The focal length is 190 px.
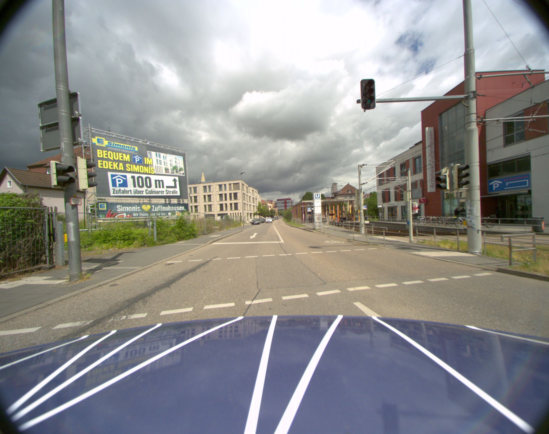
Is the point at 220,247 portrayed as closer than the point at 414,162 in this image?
Yes

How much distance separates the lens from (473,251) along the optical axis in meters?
7.02

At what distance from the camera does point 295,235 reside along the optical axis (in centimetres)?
1704

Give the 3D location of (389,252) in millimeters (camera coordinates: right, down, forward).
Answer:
(5060, 1458, 8539)

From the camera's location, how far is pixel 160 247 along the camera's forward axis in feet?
36.6

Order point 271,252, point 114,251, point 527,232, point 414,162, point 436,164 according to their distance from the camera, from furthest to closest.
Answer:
point 414,162 → point 436,164 → point 527,232 → point 114,251 → point 271,252

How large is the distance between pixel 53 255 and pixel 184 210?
410 inches

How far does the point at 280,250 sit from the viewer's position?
31.6 ft

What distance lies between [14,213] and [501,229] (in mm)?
28072

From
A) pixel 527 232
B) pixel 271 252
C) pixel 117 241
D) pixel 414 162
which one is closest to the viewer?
pixel 271 252

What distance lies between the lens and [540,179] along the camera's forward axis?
16839 mm

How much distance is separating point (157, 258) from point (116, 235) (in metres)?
5.54

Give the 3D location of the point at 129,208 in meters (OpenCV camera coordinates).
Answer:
(-10.29, -0.74, 13.59)

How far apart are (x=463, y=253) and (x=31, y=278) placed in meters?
14.9

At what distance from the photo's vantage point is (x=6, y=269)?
5.33 m

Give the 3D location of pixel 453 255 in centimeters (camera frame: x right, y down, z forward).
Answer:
(689, 141, 746)

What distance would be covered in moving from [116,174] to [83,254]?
5.75 meters

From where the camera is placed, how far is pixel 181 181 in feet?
53.8

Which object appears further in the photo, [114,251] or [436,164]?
[436,164]

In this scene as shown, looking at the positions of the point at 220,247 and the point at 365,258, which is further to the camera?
the point at 220,247

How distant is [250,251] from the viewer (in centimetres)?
947

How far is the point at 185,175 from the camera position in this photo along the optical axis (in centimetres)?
1673

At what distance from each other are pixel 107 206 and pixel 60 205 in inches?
391
